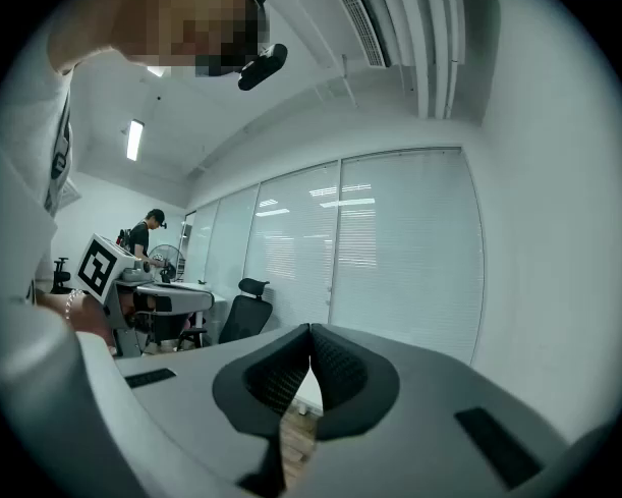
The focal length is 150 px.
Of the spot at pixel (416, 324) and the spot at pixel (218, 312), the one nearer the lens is the spot at pixel (416, 324).
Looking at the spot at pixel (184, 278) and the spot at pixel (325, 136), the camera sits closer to the spot at pixel (325, 136).
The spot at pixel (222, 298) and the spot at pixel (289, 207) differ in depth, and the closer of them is the spot at pixel (289, 207).
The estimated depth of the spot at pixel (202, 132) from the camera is 7.1 feet.
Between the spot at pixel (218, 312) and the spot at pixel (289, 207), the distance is 6.3 feet.
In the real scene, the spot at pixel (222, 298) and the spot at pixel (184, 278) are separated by 6.8 feet, point to point.
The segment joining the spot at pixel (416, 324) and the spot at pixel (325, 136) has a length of 6.8 feet.
